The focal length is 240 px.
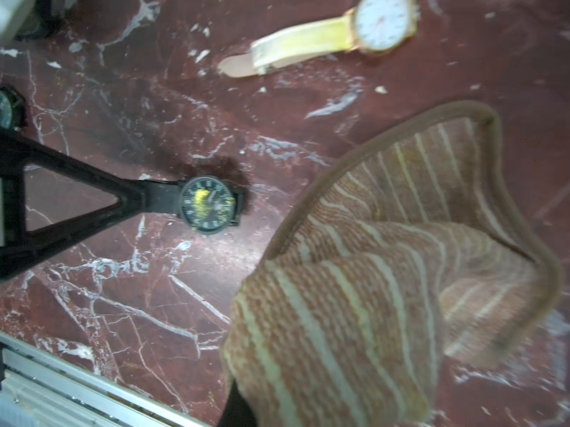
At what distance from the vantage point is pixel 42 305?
9.83 inches

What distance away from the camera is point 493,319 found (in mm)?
165

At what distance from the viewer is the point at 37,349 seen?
26.6 centimetres

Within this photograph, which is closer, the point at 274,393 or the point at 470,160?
the point at 274,393

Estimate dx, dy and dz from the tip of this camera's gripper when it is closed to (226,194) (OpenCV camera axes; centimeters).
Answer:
(-3.3, -6.2, 6.8)

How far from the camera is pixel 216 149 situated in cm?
17.8

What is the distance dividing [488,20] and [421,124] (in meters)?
0.06

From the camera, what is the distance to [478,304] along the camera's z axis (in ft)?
0.53

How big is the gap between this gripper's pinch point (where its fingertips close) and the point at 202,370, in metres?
0.17

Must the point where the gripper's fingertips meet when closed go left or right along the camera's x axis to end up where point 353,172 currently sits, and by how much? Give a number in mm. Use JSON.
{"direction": "right", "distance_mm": 53}

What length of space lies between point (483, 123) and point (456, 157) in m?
0.02

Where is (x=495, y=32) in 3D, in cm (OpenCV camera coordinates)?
(11.2, -9.1, 13.9)

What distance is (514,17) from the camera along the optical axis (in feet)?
0.45

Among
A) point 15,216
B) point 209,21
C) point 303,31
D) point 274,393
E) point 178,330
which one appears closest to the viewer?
point 274,393

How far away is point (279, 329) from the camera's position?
6.9cm

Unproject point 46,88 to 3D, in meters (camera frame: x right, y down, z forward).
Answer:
(-0.214, -0.105, 0.194)

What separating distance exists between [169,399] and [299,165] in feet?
0.83

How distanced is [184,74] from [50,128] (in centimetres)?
14.7

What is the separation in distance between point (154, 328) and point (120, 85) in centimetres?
20.6

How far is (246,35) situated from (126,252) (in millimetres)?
198

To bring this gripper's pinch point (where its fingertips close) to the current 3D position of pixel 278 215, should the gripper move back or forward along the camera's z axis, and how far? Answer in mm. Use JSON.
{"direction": "forward", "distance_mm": 84}

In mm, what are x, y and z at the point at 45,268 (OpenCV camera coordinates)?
(-261, 56, 238)

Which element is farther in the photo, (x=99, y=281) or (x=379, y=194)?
(x=99, y=281)

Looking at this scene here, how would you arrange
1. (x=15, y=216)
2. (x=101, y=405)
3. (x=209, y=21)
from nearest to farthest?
(x=15, y=216) → (x=209, y=21) → (x=101, y=405)

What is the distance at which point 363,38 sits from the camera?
0.14m

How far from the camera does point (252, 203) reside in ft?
0.60

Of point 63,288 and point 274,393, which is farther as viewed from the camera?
point 63,288
